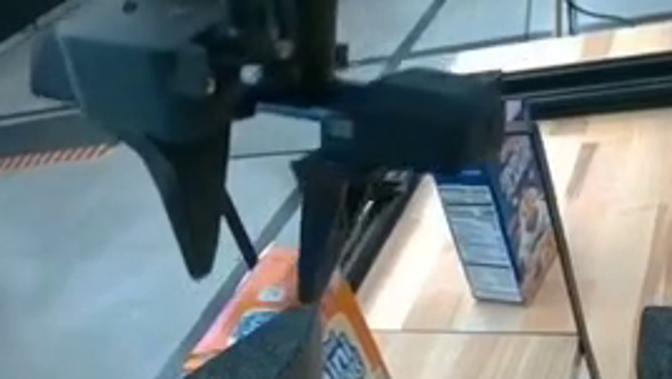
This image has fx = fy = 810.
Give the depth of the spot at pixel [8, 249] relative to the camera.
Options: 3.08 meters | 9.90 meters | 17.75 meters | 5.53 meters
3.08 meters
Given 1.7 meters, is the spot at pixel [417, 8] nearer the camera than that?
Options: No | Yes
No
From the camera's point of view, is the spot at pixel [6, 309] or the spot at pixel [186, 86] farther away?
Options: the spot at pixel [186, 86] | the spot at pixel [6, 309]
the spot at pixel [6, 309]
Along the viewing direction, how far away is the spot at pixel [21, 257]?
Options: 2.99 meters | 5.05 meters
2.99 meters
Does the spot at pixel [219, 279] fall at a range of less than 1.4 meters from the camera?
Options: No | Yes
No
